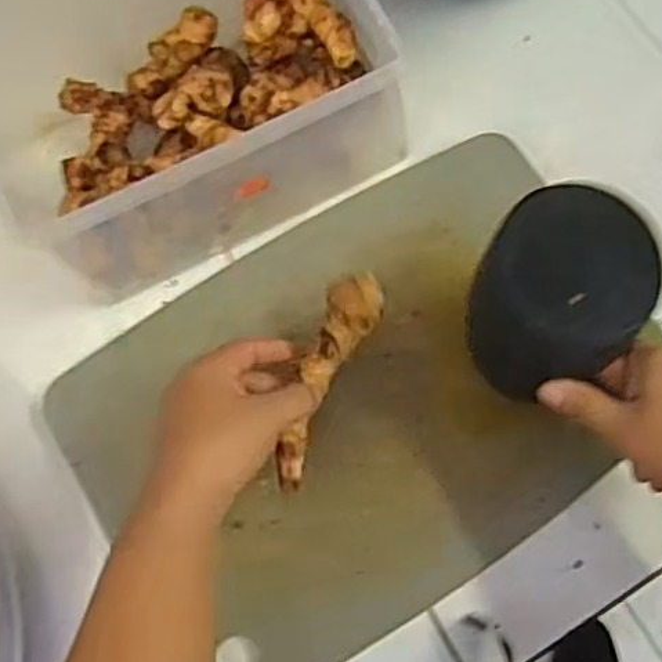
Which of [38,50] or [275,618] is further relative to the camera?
[38,50]

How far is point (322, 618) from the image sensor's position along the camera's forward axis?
54.4 centimetres

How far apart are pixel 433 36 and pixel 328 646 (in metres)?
0.481

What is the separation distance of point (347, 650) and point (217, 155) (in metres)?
0.335

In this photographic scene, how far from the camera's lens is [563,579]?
52.7 centimetres

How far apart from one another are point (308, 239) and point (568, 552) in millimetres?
301

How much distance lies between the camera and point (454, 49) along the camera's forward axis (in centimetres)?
67.3

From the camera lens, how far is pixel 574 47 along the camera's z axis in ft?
2.183

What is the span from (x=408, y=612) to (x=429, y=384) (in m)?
0.154

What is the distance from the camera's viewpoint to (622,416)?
0.438 m

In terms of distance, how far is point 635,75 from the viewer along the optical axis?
2.124 ft

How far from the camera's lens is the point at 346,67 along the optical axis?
616 millimetres

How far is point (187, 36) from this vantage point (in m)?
0.657

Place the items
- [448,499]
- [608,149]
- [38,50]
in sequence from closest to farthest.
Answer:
[448,499], [608,149], [38,50]

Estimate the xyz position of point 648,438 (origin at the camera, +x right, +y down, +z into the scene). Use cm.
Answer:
(17.8, 6.1, 42.8)

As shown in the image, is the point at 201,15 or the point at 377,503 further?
the point at 201,15

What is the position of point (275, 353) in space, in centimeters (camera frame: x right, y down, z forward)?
(-3.2, 1.5, 55.4)

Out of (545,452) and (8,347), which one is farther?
(8,347)

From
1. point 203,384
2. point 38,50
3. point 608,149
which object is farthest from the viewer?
point 38,50

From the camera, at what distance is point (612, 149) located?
62.6 centimetres

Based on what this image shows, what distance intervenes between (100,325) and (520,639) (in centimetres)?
37.9

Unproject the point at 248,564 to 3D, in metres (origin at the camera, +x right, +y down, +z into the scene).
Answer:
(-0.049, 0.153, 0.555)

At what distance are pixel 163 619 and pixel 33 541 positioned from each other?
6.96 inches
